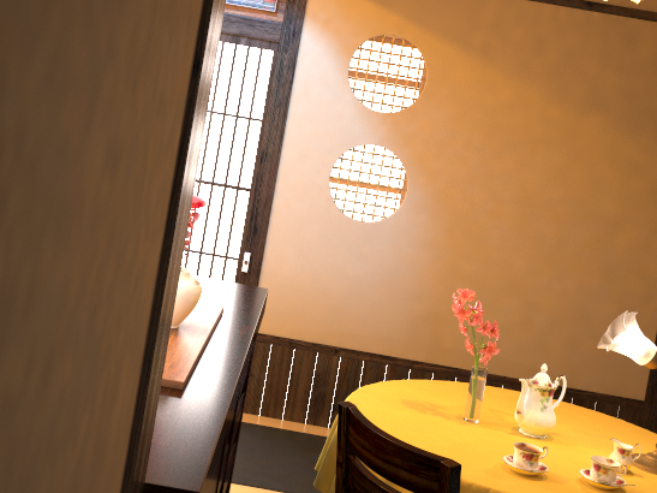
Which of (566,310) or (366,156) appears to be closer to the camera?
(566,310)

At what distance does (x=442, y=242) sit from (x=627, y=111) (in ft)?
3.95

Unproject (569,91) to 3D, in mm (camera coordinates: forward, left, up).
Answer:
(5649, -1287, 822)

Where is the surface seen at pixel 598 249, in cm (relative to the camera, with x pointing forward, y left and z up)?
(576, -144, -1)

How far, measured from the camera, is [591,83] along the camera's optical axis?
564 cm

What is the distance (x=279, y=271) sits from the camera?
18.9 feet

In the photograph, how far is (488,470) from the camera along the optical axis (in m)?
3.35

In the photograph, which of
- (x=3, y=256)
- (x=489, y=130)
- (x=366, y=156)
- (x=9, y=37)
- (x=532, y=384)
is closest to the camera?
(x=9, y=37)

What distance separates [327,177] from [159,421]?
11.3 ft

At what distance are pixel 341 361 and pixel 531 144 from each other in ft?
5.06

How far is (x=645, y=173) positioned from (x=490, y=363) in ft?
4.29

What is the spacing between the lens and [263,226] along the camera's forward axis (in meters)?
5.73

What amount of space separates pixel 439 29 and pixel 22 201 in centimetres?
495

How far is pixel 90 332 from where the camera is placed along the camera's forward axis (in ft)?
4.13

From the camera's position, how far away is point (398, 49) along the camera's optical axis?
16.4m

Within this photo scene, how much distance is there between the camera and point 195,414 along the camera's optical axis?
2.45 m

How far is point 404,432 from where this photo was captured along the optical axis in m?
3.59

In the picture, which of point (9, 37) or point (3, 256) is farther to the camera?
point (3, 256)

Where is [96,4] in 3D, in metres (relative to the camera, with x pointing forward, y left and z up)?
(0.97, 0.22, 0.23)

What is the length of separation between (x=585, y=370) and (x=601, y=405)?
20cm

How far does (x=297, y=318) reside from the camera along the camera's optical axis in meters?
5.81

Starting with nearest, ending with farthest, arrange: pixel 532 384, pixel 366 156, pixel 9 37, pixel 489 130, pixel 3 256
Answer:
pixel 9 37 < pixel 3 256 < pixel 532 384 < pixel 489 130 < pixel 366 156

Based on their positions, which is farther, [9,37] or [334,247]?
[334,247]
